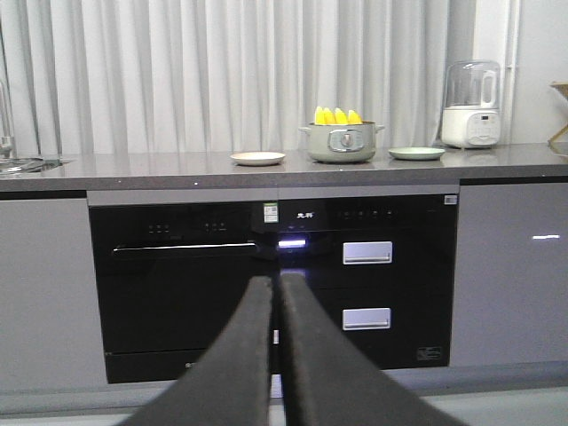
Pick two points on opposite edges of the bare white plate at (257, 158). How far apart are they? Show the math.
Real size ≈ 17.6 cm
Edges: (232, 158), (283, 158)
Size in the image = 283 − 232 = 51 px
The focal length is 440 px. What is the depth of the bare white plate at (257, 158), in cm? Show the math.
Depth = focal length × real size ÷ size in the image = 440 × 17.6 ÷ 51 = 151.8 cm
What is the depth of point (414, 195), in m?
1.411
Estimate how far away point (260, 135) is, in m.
1.973
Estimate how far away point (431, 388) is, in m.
1.573
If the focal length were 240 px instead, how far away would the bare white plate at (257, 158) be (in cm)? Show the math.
Depth = focal length × real size ÷ size in the image = 240 × 17.6 ÷ 51 = 82.8 cm
